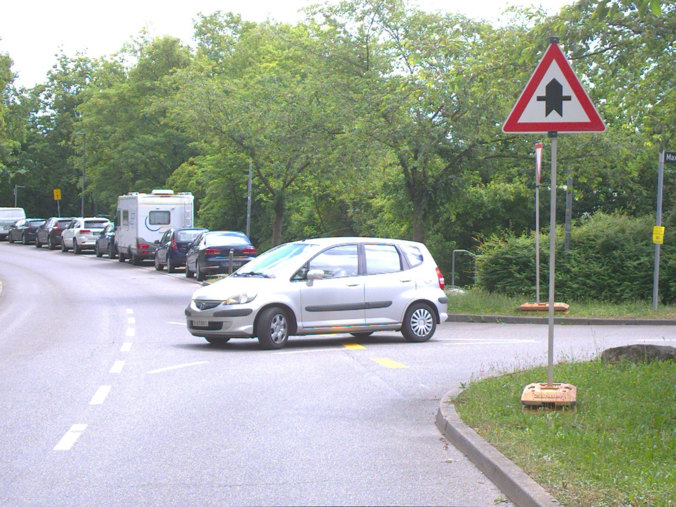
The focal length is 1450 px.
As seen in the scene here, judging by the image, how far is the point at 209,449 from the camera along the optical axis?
10.4 meters

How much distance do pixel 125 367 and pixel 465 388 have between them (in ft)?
14.8

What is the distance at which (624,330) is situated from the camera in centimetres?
2331

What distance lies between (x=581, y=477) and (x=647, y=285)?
20.9 m

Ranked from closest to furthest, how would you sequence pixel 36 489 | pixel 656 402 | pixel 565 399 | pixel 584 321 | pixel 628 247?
pixel 36 489
pixel 565 399
pixel 656 402
pixel 584 321
pixel 628 247

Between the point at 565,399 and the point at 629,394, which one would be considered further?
the point at 629,394

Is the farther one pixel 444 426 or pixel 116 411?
pixel 116 411

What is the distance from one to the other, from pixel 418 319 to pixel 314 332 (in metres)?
1.65

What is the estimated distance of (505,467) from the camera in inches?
352

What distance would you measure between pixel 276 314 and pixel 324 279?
916 mm

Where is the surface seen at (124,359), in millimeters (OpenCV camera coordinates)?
(-2667, 1314, 18152)

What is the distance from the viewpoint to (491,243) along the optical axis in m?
36.9

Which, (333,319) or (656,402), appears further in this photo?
(333,319)

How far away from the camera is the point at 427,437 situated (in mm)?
10972

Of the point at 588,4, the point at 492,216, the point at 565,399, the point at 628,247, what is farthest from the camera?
the point at 492,216

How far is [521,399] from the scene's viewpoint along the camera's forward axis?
12.0 meters

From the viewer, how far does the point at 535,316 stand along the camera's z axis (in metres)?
25.0

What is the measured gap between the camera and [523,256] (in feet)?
101

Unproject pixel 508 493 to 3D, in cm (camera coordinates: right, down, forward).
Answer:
(102, 142, 863)

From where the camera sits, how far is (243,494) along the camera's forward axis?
8654 mm

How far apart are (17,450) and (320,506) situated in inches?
123

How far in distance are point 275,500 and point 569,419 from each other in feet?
9.37

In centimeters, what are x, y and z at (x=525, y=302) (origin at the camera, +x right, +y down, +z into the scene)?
(348, 90, 2680)
